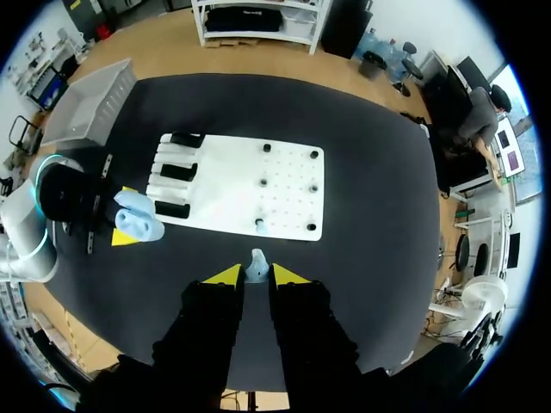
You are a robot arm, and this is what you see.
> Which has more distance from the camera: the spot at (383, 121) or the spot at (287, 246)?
spot at (383, 121)
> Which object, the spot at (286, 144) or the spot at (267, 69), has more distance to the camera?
spot at (267, 69)
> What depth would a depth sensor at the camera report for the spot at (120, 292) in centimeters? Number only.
23.1
